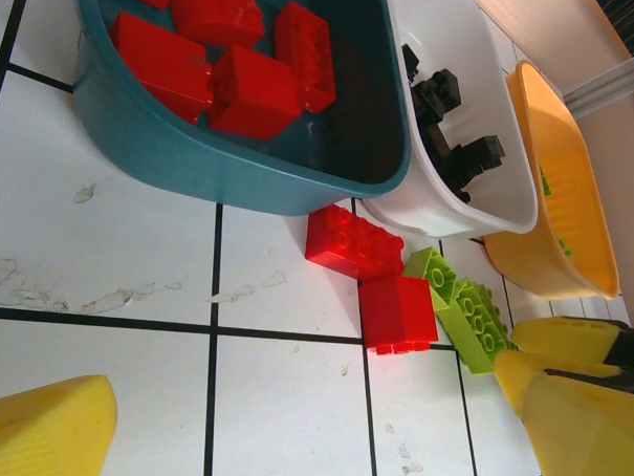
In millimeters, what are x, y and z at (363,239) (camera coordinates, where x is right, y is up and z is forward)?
(27, -1, 248)

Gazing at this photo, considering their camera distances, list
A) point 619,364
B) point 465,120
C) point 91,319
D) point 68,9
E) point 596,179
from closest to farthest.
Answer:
point 91,319 < point 68,9 < point 619,364 < point 465,120 < point 596,179

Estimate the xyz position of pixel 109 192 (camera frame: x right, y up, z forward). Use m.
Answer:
(-0.090, 0.020, 0.179)

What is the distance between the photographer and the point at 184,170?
0.538 feet

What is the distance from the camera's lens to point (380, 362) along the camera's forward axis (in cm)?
25.5

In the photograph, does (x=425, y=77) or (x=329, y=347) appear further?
(x=425, y=77)

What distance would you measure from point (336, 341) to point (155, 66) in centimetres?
16.6

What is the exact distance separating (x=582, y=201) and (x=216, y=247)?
44.4cm

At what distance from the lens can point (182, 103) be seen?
7.27 inches

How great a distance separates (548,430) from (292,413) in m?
0.140

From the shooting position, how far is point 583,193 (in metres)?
0.474

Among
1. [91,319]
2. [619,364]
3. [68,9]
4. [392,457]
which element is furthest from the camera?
[619,364]

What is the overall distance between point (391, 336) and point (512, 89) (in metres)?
0.304

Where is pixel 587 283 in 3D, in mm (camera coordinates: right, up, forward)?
(234, -39, 357)

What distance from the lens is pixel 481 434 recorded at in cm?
29.9

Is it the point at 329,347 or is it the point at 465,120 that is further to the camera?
the point at 465,120

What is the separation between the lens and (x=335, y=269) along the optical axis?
25.1cm

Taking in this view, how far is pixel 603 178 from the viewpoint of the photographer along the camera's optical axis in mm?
768

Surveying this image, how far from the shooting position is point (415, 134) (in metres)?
0.234

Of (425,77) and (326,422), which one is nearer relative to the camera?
(326,422)

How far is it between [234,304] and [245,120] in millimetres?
96

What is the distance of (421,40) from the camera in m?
0.412

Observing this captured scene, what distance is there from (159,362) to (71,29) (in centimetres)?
15.7
